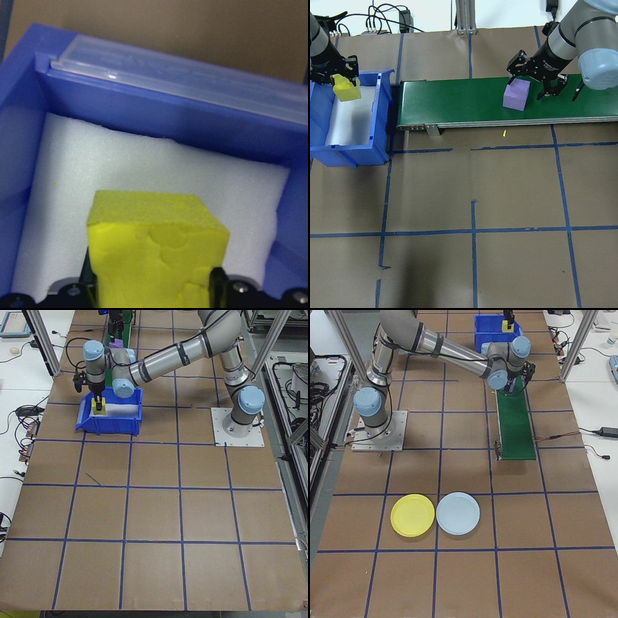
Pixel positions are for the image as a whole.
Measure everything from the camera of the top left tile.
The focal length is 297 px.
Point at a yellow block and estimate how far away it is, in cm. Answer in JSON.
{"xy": [158, 251], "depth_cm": 12.8}
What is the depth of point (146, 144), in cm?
19.8
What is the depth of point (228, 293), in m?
0.112
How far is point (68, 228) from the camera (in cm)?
20.3
